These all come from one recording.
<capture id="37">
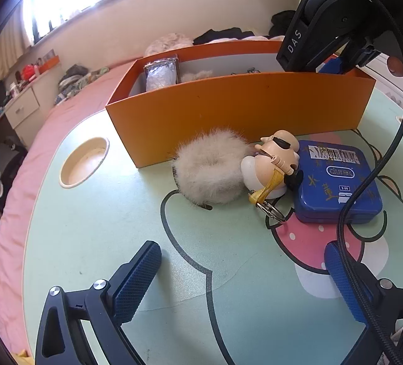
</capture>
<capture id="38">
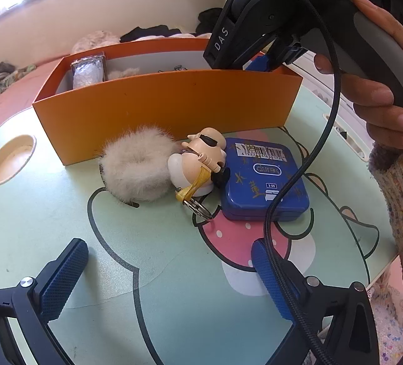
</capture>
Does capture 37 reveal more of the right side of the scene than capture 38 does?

No

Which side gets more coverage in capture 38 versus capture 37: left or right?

Right

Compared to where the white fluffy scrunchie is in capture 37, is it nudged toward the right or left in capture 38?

Left

